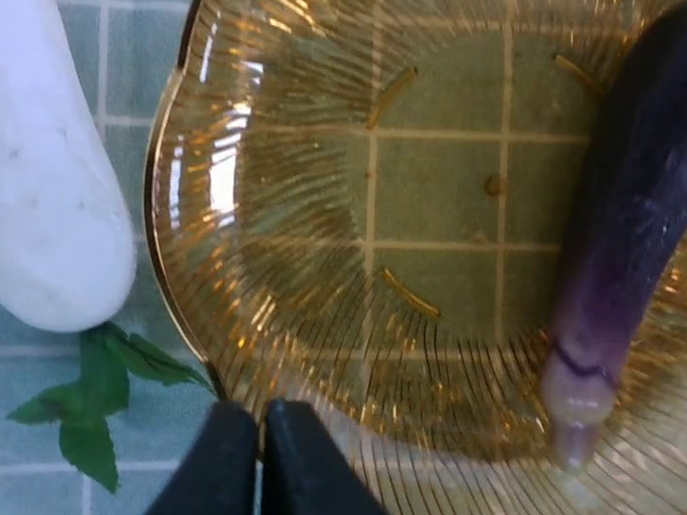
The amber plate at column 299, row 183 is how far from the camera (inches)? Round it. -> 12 in.
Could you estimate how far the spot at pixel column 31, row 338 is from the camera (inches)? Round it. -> 11 in.
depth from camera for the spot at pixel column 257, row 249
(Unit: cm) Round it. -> 30 cm.
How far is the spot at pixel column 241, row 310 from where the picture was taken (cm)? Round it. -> 29 cm.
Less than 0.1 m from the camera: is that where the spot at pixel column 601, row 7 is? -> No.
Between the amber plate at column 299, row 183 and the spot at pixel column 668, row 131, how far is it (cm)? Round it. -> 12 cm.
